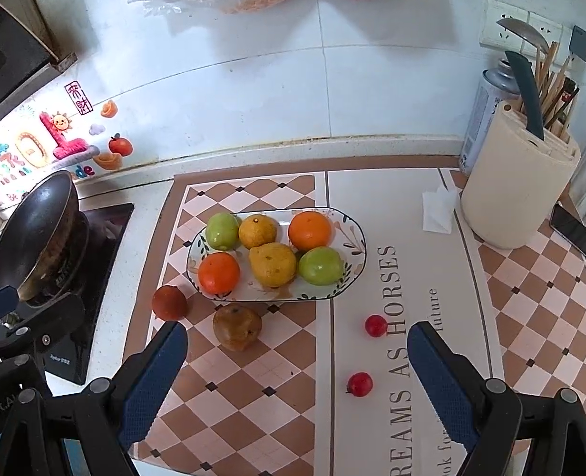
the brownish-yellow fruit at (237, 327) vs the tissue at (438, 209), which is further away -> tissue
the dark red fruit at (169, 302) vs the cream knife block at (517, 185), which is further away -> dark red fruit
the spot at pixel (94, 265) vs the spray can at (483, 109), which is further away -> spot at pixel (94, 265)
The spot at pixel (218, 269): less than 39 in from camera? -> Yes
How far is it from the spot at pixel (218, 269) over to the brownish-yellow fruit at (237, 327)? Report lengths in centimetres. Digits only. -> 9
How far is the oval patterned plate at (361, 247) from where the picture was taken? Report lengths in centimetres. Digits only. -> 42
